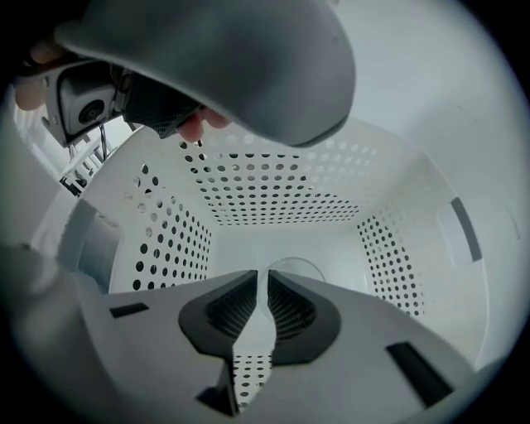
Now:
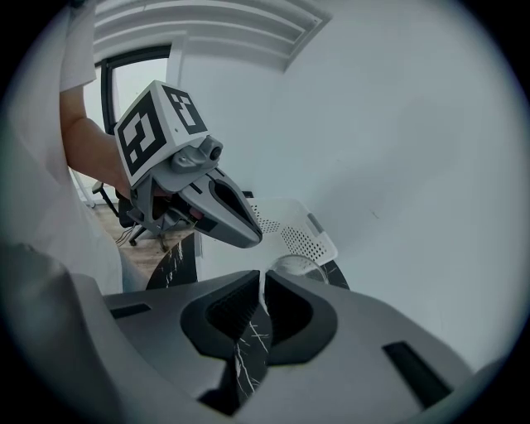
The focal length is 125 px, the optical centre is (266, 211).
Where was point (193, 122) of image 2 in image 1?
moved
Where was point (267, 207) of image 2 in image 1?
[356, 156]
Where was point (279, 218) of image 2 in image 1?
[369, 194]
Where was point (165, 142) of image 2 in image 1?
moved
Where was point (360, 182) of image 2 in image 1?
out of view
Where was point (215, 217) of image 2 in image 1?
moved
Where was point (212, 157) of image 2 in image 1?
moved
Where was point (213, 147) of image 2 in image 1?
moved
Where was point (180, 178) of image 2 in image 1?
moved
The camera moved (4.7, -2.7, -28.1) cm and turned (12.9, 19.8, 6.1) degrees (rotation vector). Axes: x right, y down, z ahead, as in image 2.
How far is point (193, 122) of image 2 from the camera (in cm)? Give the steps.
Match in image 1: it moved, so can't triangulate
Depth by eye ≈ 9.0 cm
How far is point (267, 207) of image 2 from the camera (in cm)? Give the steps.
Match in image 1: (356, 156)
Lens distortion: too large to triangulate
Depth by eye ≈ 44.0 cm
